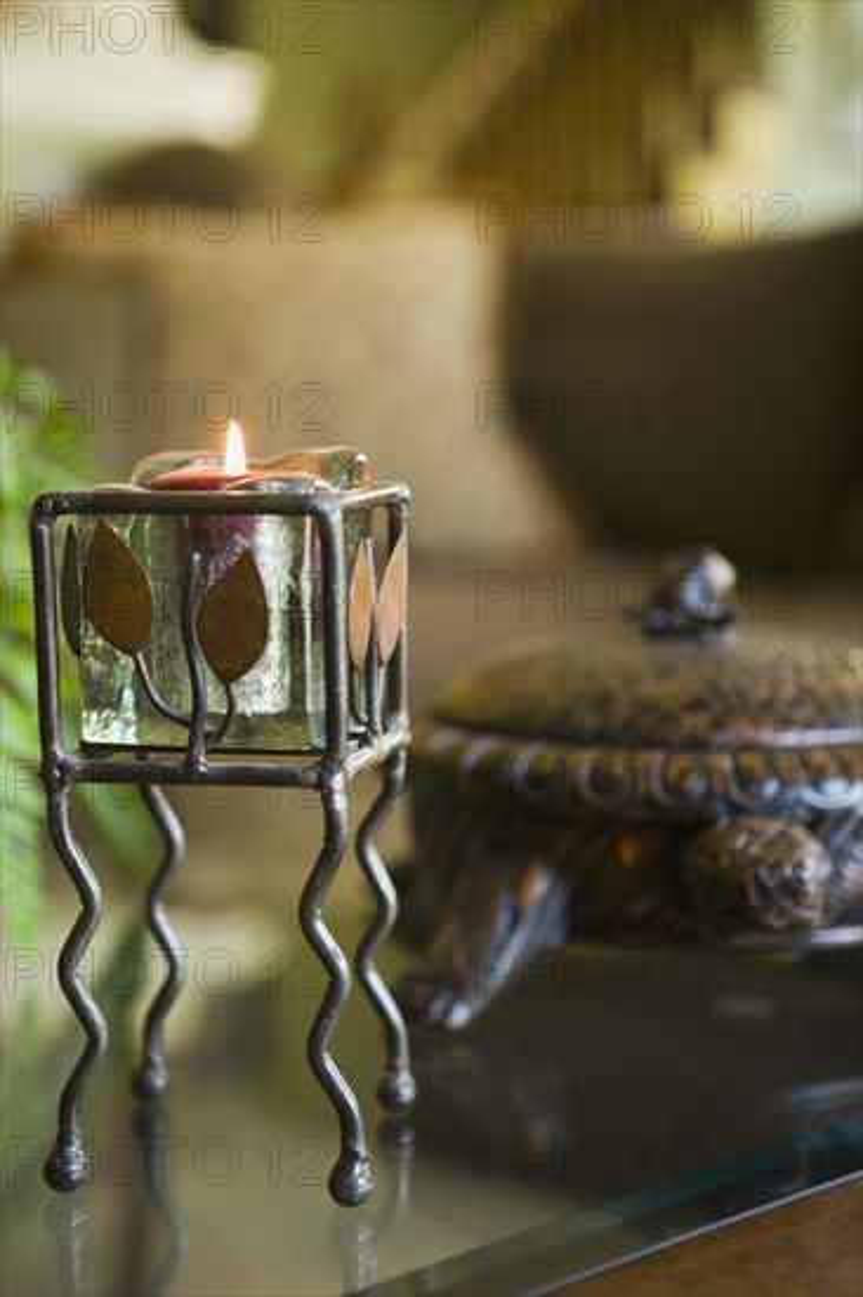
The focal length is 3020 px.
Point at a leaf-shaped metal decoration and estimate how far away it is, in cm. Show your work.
Position in the image: (234, 621)
Edges: (225, 682), (244, 550)
Apparent span = √((244 − 225)² + (682 − 550)²) = 133 px
True span ≈ 3.6 cm
Distance from the camera = focal length × true span ÷ apparent span = 3020 × 3.6 ÷ 133 = 81.7 cm
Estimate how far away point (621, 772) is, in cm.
104.3
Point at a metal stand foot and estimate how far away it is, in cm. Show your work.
Position in the image: (333, 1003)
Edges: (324, 786), (347, 1206)
Apparent span = √((347 − 324)² + (1206 − 786)²) = 421 px
True span ≈ 11.8 cm
Distance from the camera = focal length × true span ÷ apparent span = 3020 × 11.8 ÷ 421 = 84.6 cm
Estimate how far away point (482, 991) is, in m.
1.062
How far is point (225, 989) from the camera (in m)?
1.096
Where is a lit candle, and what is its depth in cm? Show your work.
Position in the image: (213, 527)
Edges: (211, 583), (232, 423)
Apparent span = √((232 − 211)² + (583 − 423)²) = 161 px
True span ≈ 4.4 cm
Distance from the camera = focal length × true span ÷ apparent span = 3020 × 4.4 ÷ 161 = 82.5 cm
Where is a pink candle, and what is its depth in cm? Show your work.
Position in the image: (213, 472)
Edges: (152, 489), (269, 470)
Apparent span = √((269 − 152)² + (489 − 470)²) = 119 px
True span ≈ 3.3 cm
Distance from the camera = focal length × true span ÷ apparent span = 3020 × 3.3 ÷ 119 = 83.7 cm
